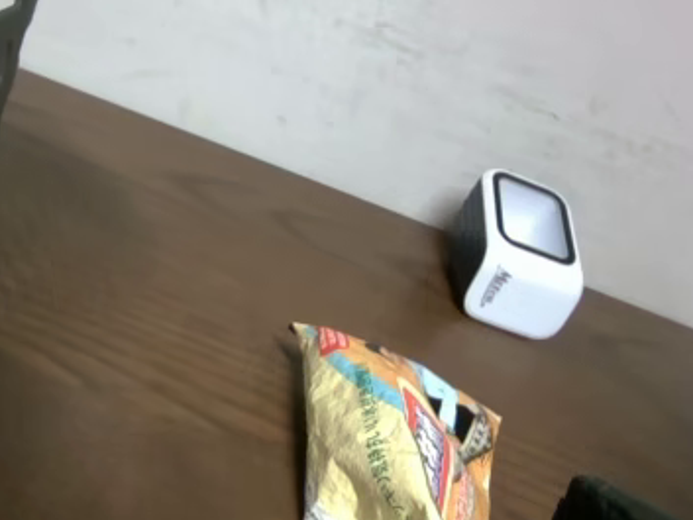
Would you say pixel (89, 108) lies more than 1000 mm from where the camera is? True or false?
False
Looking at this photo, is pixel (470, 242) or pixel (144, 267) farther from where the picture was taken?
pixel (470, 242)
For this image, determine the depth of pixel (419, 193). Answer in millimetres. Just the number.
644
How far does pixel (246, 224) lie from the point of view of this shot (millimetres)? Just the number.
501
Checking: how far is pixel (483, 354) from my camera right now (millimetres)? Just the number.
501
